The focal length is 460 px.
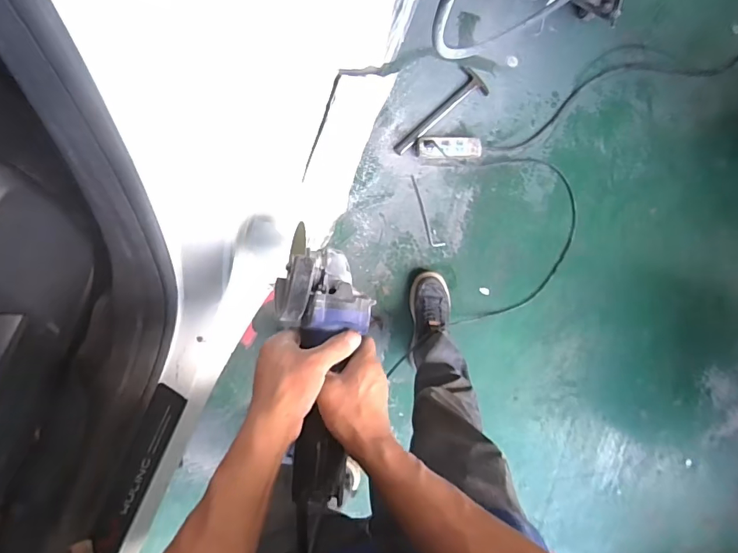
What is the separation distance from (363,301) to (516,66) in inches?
44.81

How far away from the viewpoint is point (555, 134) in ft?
4.347

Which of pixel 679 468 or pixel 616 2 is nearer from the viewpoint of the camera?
pixel 616 2

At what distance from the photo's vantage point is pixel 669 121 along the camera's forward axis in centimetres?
139.7

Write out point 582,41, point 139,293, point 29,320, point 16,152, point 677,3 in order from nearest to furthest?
point 16,152 < point 29,320 < point 139,293 < point 582,41 < point 677,3

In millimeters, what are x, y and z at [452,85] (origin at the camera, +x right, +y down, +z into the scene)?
(239, -544, 1291)

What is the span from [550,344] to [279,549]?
0.977m

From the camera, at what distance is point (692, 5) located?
1.444 m

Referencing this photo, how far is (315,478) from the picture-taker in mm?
481

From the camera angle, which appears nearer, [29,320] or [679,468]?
[29,320]

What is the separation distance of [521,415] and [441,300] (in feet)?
1.341

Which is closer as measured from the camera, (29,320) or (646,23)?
(29,320)

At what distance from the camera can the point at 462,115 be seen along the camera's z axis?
130.3 centimetres

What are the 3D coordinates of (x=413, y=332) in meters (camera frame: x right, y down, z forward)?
(0.121, 0.151, 1.262)

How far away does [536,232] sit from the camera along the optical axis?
4.387ft

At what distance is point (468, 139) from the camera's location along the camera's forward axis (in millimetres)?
1274

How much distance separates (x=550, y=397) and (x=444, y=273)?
1.541ft

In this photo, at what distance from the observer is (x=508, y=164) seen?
1.330m

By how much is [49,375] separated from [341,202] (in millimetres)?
468

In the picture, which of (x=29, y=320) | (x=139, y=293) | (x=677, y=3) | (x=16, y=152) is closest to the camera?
(x=16, y=152)

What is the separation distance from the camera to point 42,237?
0.507m

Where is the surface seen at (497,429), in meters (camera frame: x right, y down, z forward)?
(0.363, 0.433, 1.320)

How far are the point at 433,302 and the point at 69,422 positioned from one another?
0.839 metres
